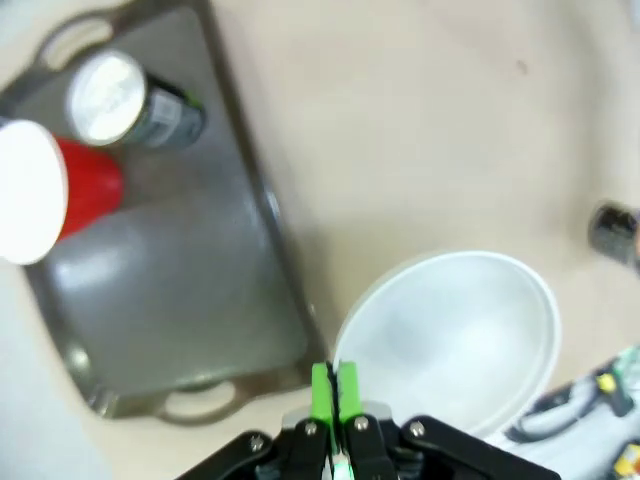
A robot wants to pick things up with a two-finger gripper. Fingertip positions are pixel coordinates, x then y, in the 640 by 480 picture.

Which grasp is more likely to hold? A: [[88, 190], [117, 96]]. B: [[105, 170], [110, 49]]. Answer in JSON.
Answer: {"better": "B", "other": "finger_hits_object"}

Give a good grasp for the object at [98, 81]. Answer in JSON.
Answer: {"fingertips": [[111, 162], [148, 52]]}

